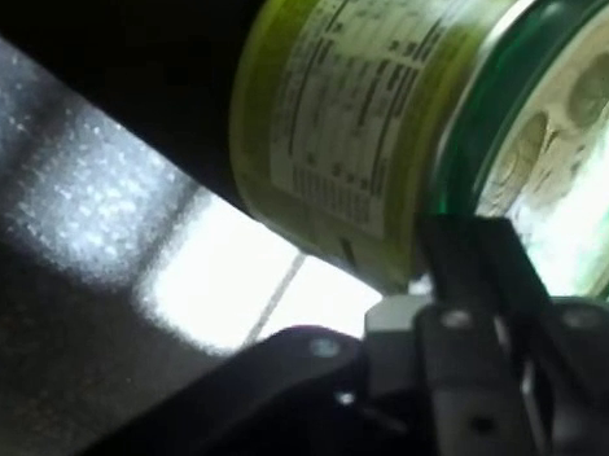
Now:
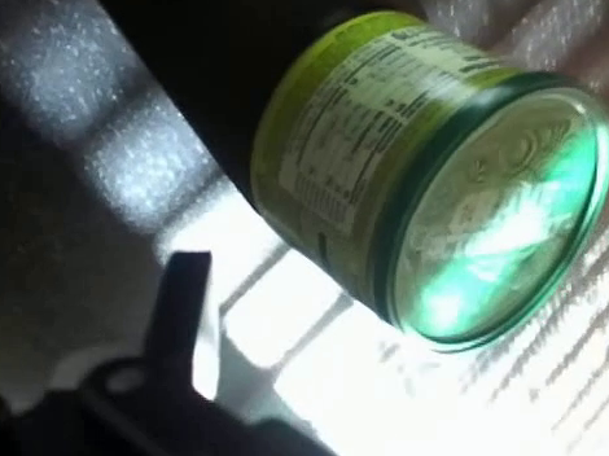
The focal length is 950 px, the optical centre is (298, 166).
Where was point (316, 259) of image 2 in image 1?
[346, 269]
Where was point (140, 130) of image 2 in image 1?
[70, 160]
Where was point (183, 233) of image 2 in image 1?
[166, 274]
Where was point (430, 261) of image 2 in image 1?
hidden
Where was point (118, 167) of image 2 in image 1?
[54, 216]
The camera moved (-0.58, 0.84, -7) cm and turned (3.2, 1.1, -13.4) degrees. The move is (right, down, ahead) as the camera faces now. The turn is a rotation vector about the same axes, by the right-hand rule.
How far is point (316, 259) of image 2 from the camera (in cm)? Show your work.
Same point in image 1: (346, 269)
Lens distortion: small
Without the rotation = (346, 269) rotated by (-3.2, -1.1, 13.4) degrees = (297, 329)
Parallax in y = 329 - 259 = 70 px
Pixels from centre = 329 - 166 = 163 px
Depth = (focal length * move down - pixels from centre * move ahead) / parallax = (950 * 0.84 - 163 * (-7)) / 70 = (798 - (-1141)) / 70 = 1939 / 70 = 27.7 cm
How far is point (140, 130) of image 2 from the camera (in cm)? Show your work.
Same point in image 1: (70, 160)
Lens distortion: small
Without the rotation = (70, 160) rotated by (-3.2, -1.1, 13.4) degrees = (52, 158)
Parallax in x = 52 - 140 = -88 px
Pixels from centre = 52 - 298 = -246 px
Depth = (focal length * move right - pixels from centre * move ahead) / parallax = (950 * (-0.58) - (-246) * (-7)) / (-88) = (-551 - 1722) / (-88) = -2273 / (-88) = 25.8 cm
